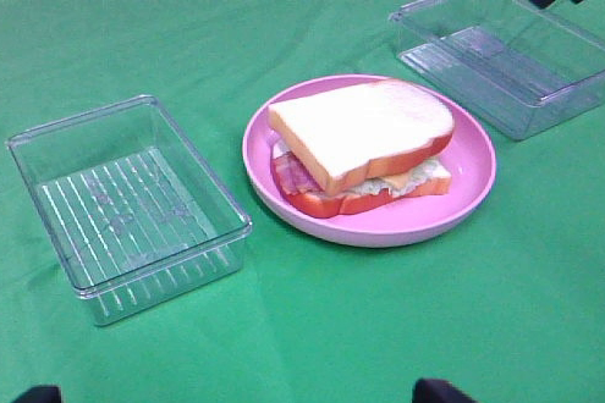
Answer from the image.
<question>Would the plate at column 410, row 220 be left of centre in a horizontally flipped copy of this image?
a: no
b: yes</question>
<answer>b</answer>
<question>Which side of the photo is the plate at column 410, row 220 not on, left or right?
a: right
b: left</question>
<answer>b</answer>
